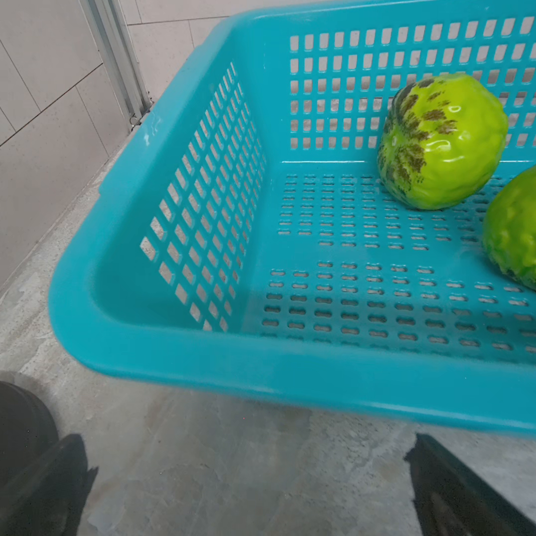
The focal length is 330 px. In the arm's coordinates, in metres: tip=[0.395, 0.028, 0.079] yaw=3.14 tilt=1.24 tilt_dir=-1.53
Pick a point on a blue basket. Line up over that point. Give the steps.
Blue basket: pixel (248, 273)
Spot straight below the gripper: (249, 443)
Error right in the picture: about -0.007 m
Error up in the picture: about 0.108 m
Picture right, in the arm's axes = (cos(yaw), sin(yaw)) = (cos(3.14), sin(3.14)) = (-1.000, 0.002)
Picture up, in the arm's axes = (-sin(yaw), cos(yaw)) = (-0.002, -1.000)
Move = error right * picture right + error up * picture up = -0.007 * (-1.000, 0.002) + 0.108 * (-0.002, -1.000) = (0.007, -0.108) m
New position = tip + move = (0.395, 0.028) + (0.007, -0.108) = (0.402, -0.080) m
Distance to move = sqrt(0.007^2 + (-0.108)^2) = 0.108 m
Already lined up (within 0.02 m)? 0.108 >= 0.02, so no
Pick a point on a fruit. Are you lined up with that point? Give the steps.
Fruit: pixel (447, 122)
Spot straight below the gripper: (249, 443)
Error right in the picture: about 0.114 m
Error up in the picture: about 0.150 m
Picture right, in the arm's axes = (cos(yaw), sin(yaw)) = (cos(3.14), sin(3.14)) = (-1.000, 0.002)
Picture up, in the arm's axes = (-sin(yaw), cos(yaw)) = (-0.002, -1.000)
Move = error right * picture right + error up * picture up = 0.114 * (-1.000, 0.002) + 0.150 * (-0.002, -1.000) = (-0.114, -0.150) m
New position = tip + move = (0.395, 0.028) + (-0.114, -0.150) = (0.281, -0.122) m
Distance to move = sqrt((-0.114)^2 + (-0.150)^2) = 0.188 m
Lined up (within 0.02 m)? 0.188 >= 0.02, so no
